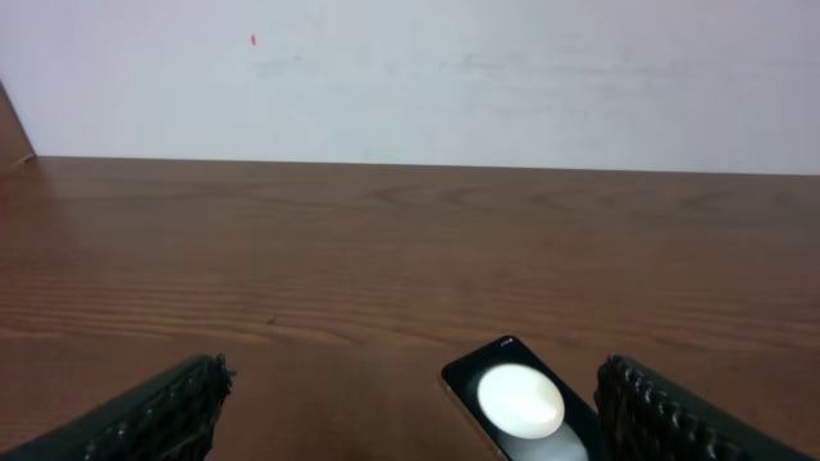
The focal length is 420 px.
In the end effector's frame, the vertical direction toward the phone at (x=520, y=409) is down.
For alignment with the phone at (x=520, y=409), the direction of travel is right.
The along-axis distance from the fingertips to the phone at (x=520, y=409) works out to 11.8 cm.
